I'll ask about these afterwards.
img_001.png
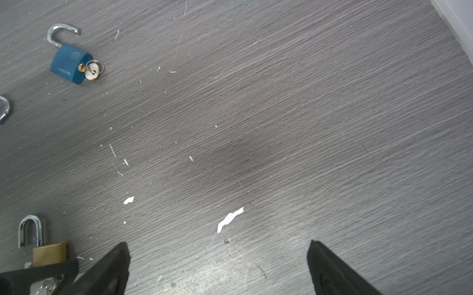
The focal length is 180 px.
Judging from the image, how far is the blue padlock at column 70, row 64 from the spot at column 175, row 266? 246mm
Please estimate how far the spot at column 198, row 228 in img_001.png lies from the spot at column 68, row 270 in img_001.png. 142mm
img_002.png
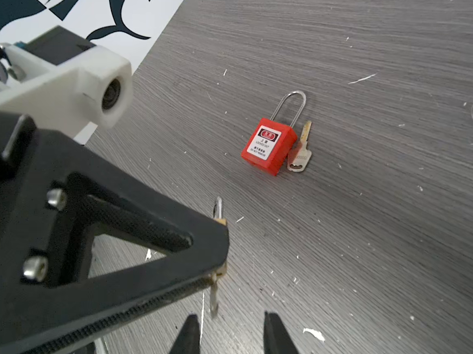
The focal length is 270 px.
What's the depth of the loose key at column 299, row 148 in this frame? 270mm
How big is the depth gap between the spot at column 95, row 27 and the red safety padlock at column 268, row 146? 262mm
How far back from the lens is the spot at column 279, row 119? 301mm
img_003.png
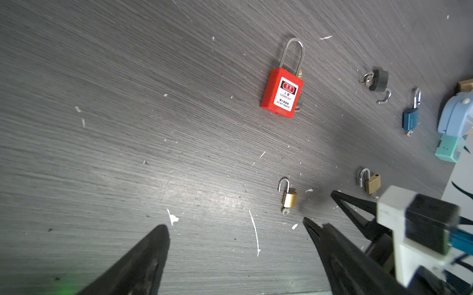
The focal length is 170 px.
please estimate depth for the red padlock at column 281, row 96 194mm
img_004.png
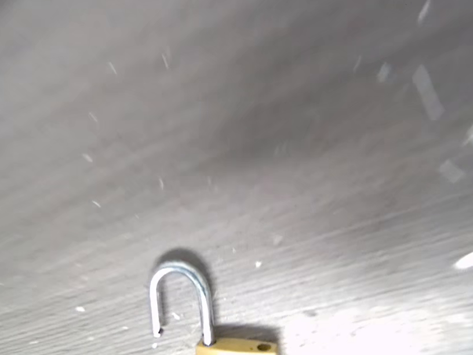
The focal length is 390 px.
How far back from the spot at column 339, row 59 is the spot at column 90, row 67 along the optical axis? 26mm
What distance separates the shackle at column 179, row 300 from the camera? 171mm
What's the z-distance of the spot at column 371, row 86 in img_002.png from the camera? 257mm
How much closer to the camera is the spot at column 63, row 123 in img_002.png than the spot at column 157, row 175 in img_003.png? 35mm
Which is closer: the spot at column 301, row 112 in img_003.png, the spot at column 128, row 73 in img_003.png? the spot at column 128, row 73 in img_003.png
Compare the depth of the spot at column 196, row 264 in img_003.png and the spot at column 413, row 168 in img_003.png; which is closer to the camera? the spot at column 196, row 264 in img_003.png
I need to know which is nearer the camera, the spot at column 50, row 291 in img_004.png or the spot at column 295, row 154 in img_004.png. the spot at column 295, row 154 in img_004.png
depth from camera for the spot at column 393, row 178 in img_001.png 193mm
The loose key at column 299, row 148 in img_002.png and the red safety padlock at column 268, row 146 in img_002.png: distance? 31mm
